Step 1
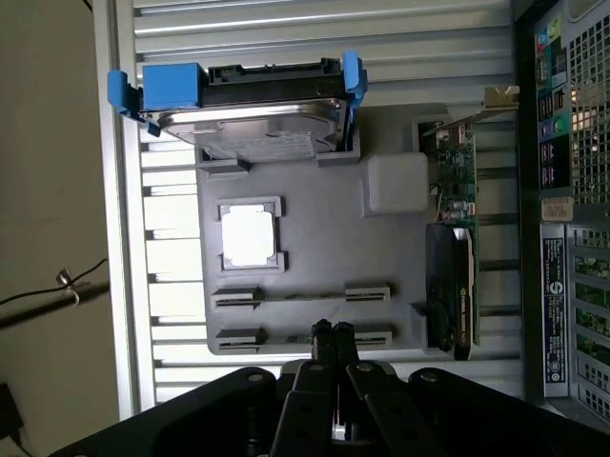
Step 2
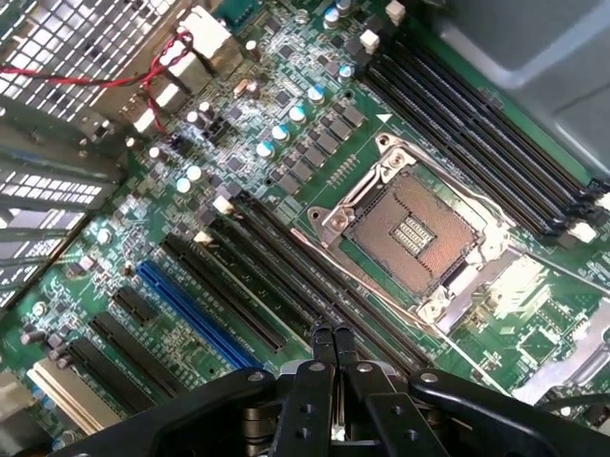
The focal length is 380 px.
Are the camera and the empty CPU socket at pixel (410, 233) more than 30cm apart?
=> No.
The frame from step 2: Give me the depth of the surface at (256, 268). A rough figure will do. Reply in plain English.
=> From the lens, the surface at (256, 268) is about 21cm away.
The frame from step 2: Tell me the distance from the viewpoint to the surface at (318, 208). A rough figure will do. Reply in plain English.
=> The photo places the surface at (318, 208) at a depth of 21cm.
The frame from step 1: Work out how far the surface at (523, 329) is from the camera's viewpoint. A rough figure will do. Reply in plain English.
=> Looking through the camera, the surface at (523, 329) is about 30cm away.
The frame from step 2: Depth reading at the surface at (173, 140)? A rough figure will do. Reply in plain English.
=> Relative to the camera, the surface at (173, 140) sits at a depth of 20cm.
